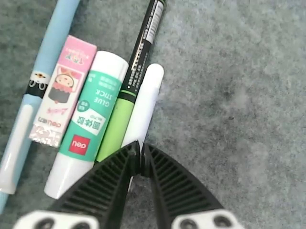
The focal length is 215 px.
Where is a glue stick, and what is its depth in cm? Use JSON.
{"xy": [88, 120], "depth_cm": 11.6}
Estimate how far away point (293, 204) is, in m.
0.17
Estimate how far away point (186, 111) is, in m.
0.15
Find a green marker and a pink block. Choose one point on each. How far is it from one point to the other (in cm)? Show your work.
Green marker: pixel (138, 62), depth ≈ 13.5 cm
Pink block: pixel (60, 91), depth ≈ 11.7 cm
Gap across the image ≈ 4.5 cm
Depth gap = 13.5 − 11.7 = 1.8 cm
Total distance = √(gap across the image² + depth gap²) = √(4.5² + 1.8²) = 4.8 cm
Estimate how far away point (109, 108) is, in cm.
12.4
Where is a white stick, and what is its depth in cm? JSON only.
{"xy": [143, 105], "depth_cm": 13.4}
